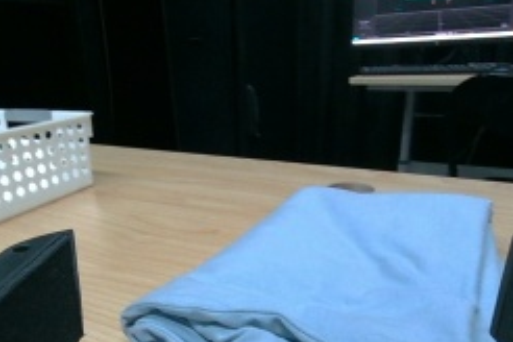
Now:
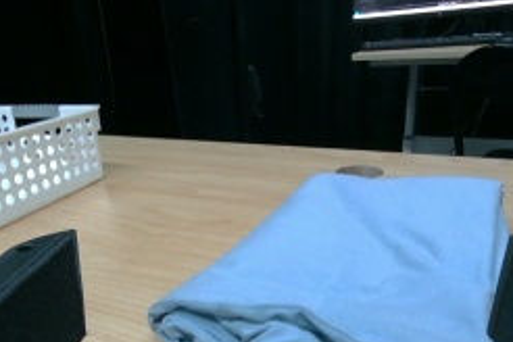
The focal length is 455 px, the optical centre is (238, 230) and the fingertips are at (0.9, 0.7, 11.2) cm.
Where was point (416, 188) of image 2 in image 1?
[405, 204]
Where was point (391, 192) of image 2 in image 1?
[379, 207]
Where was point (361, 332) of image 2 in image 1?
[339, 341]
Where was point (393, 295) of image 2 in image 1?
[375, 307]
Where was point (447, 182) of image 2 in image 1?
[436, 199]
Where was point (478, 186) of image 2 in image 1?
[467, 204]
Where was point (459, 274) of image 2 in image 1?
[444, 287]
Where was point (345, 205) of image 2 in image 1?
[332, 217]
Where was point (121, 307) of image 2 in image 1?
[97, 311]
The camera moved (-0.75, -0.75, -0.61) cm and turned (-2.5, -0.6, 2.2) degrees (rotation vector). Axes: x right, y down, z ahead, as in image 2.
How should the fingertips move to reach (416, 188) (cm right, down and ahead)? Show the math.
Same point in image 1: (405, 204)
Lens distortion: small
With the camera's turn undone = (405, 204) rotated by (2.5, 0.6, -2.2) degrees = (410, 177)
Shift in y = 177 - 188 = -11 px
Pixels from centre = 177 - 230 = -53 px
Depth = (focal length × move down - pixels from centre × move ahead) / shift = (455 × (-0.75) - (-53) × (-0.61)) / (-11) = (-341.25 - 32.33) / (-11) = -373.58 / (-11) = 34.0 cm
Right of the camera = (x - centre x) × depth / focal length = (416 - 238) × 34.0 / 455 = 13.3 cm
Down from the camera = (y - centre y) × depth / focal length = (188 - 230) × 34.0 / 455 = -3.1 cm
From the fingertips = (right, down, depth) - fingertips = (13.3, -3.1, 34.0) - (0.9, 0.7, 11.2) = (12.4, -3.8, 22.8) cm
Between the fingers? no
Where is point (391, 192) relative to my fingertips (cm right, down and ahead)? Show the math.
Same point in image 1: (379, 207)
Lens distortion: small
With the camera's turn undone = (379, 207) rotated by (2.5, 0.6, -2.2) degrees = (383, 181)
Shift in y = 181 - 192 = -11 px
Pixels from centre = 181 - 230 = -49 px
Depth = (focal length × move down - pixels from centre × move ahead) / shift = (455 × (-0.75) - (-49) × (-0.61)) / (-11) = (-341.25 - 29.89) / (-11) = -371.14 / (-11) = 33.7 cm
Right of the camera = (x - centre x) × depth / focal length = (391 - 238) × 33.7 / 455 = 11.3 cm
Down from the camera = (y - centre y) × depth / focal length = (192 - 230) × 33.7 / 455 = -2.8 cm
From the fingertips = (right, down, depth) - fingertips = (11.3, -2.8, 33.7) - (0.9, 0.7, 11.2) = (10.4, -3.5, 22.5) cm
Between the fingers? no
